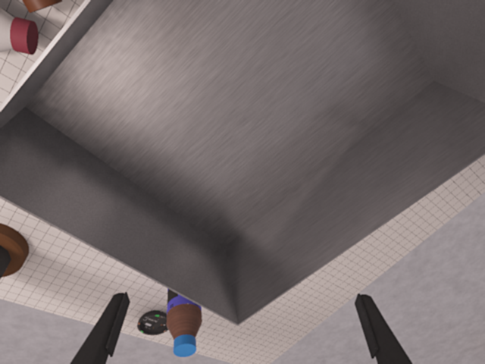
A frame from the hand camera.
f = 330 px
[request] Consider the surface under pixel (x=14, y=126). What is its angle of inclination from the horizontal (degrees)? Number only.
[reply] 90
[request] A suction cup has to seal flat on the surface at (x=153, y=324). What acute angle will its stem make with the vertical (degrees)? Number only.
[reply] 3
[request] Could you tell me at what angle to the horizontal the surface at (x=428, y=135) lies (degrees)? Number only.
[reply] 90
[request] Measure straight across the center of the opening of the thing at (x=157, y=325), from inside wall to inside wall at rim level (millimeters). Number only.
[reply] 50
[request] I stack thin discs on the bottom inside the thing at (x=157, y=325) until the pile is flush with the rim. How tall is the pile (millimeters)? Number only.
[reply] 11
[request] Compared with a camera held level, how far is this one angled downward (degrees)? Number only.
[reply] 56
